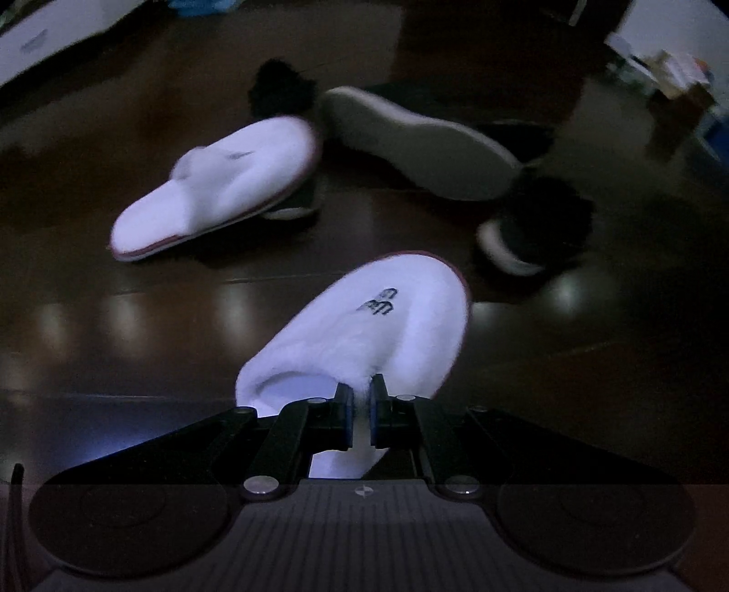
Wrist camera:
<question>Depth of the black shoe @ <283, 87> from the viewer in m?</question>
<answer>approx. 0.375 m</answer>
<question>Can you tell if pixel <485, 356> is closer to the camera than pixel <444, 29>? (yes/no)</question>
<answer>yes</answer>
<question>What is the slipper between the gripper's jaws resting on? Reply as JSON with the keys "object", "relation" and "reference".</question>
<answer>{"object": "white slipper", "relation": "on", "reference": "floor"}</answer>
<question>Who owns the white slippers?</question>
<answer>The photo can't tell us who owns them.</answer>
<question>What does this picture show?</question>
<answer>A black gripper reaches toward a pair of white slippers and some dark shoes scattered on a dark, shiny floor in a dimly lit room.</answer>
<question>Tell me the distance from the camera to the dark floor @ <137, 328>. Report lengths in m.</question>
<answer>approx. 0.303 m</answer>
